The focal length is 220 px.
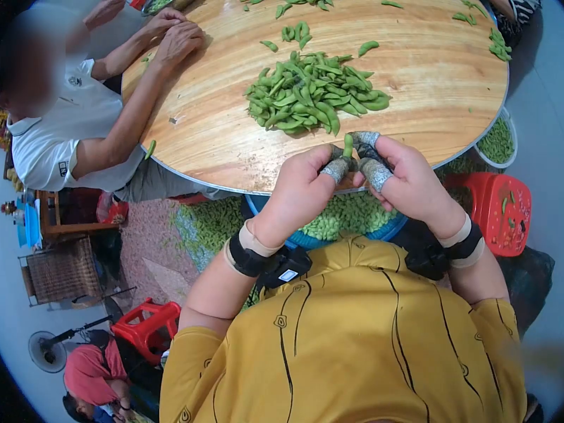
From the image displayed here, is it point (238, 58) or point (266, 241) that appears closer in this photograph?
point (266, 241)

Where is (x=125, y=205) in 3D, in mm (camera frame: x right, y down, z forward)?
(-1226, -40, 1378)

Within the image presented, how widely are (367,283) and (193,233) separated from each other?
124.1 cm

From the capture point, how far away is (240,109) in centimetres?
34.7

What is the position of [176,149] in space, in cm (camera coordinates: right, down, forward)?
(-21.2, -12.1, 38.3)

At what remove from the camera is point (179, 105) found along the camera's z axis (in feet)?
1.239

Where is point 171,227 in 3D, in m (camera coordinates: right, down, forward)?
(-0.732, 0.111, 1.298)

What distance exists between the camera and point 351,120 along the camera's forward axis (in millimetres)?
305

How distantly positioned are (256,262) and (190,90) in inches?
14.57

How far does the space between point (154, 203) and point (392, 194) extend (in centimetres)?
153.7

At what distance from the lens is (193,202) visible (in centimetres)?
123.3

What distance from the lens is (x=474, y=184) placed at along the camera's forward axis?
24.41 inches

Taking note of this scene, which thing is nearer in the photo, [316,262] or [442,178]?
[316,262]

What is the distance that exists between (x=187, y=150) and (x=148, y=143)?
5.03 inches

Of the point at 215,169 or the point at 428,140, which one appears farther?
the point at 215,169

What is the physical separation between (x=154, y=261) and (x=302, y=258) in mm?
1485

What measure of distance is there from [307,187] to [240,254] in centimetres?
10.6

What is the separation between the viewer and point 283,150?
0.332m

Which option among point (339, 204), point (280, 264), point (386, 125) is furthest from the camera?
point (339, 204)

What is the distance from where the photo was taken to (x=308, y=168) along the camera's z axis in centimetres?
22.4

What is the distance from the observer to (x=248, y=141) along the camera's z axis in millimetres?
344

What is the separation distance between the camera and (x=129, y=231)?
142.3 centimetres

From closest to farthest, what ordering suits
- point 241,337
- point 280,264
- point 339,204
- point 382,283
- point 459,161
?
1. point 241,337
2. point 382,283
3. point 280,264
4. point 339,204
5. point 459,161
